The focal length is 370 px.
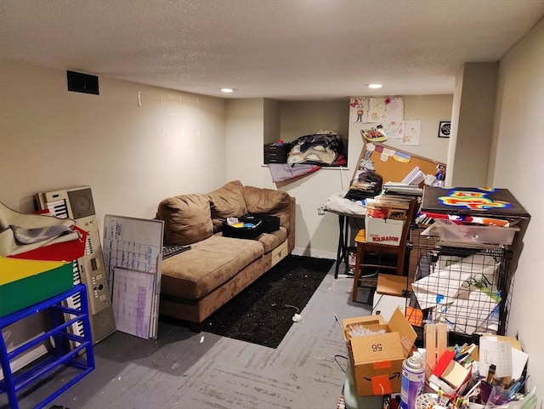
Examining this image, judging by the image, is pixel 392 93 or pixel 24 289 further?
pixel 392 93

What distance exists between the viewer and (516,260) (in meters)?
1.57

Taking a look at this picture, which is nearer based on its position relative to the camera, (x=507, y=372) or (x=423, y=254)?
(x=507, y=372)

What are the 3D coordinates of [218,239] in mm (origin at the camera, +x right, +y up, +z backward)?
(-549, -360, -3787)

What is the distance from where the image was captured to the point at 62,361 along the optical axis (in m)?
2.30

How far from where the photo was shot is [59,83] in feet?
8.57

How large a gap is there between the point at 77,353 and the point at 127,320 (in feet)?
1.32

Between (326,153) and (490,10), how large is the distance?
3345 millimetres

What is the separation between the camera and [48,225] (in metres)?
2.30

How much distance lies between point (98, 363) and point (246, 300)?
1.37m

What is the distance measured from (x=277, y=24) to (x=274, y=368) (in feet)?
6.88

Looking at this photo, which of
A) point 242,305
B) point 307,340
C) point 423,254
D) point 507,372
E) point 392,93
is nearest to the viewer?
point 507,372

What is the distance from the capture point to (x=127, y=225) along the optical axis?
2.89m

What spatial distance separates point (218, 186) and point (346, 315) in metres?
2.47

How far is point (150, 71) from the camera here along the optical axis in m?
2.72

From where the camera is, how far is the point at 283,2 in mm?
1264

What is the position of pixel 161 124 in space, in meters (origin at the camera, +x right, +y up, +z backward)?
(-1.12, 0.81, -3.69)

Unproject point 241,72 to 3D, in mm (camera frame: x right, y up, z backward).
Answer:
(-225, 983, -2732)

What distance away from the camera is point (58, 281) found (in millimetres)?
2096

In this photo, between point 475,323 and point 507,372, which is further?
point 475,323

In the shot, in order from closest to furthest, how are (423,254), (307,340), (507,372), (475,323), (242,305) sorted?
(507,372) → (475,323) → (423,254) → (307,340) → (242,305)

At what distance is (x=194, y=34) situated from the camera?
1677mm

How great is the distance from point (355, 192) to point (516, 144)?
2.53 meters
